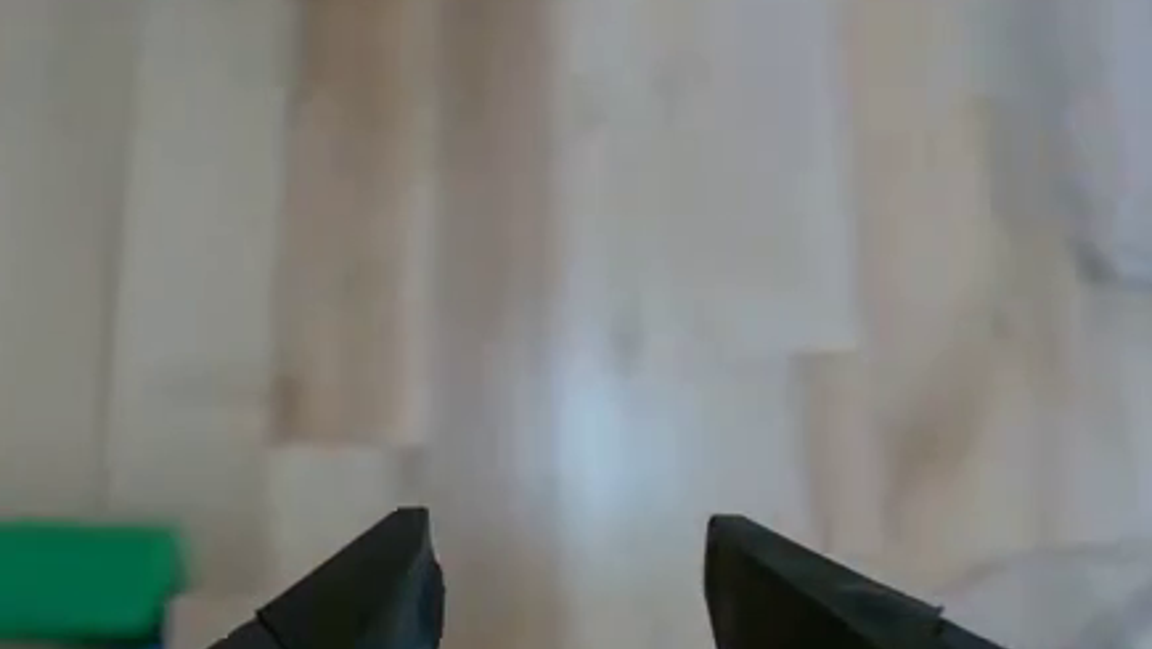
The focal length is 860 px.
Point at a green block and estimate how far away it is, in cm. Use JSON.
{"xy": [33, 578], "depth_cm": 20.1}
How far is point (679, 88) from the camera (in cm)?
26.9
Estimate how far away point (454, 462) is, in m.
0.242
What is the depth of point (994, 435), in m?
0.260
